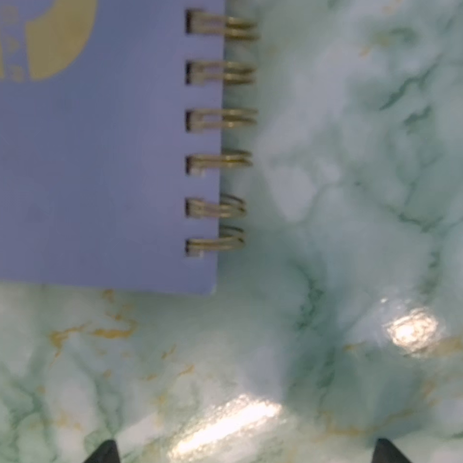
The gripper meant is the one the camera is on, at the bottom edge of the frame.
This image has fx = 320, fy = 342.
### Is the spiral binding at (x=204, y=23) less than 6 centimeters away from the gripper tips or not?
no

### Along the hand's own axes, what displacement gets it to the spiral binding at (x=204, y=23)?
0.8 centimeters left, 10.2 centimeters up and 2.5 centimeters forward

